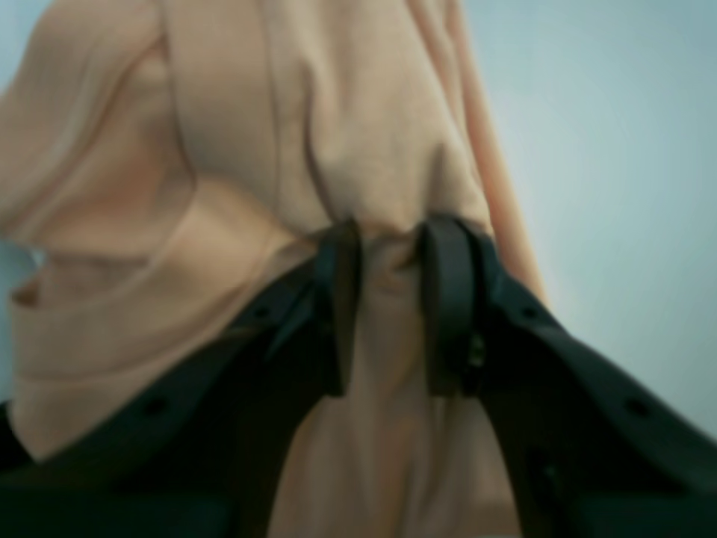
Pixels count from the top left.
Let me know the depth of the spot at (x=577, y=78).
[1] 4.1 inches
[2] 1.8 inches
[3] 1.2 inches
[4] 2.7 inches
1
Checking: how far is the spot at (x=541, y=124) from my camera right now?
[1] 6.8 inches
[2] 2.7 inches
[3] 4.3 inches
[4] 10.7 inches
3
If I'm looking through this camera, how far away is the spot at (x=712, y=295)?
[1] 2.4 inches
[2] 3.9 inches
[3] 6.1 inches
2
